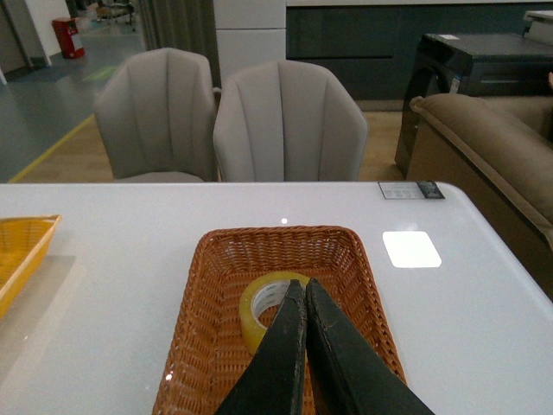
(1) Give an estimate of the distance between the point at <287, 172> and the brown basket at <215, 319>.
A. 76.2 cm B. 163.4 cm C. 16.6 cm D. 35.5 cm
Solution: A
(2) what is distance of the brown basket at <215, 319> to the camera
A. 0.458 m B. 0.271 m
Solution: A
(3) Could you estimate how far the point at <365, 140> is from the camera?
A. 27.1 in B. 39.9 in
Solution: B
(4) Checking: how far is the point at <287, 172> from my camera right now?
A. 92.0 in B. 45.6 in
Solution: B
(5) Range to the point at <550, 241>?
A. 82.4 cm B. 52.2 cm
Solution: A
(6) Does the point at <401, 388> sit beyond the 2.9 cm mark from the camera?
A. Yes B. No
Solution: A
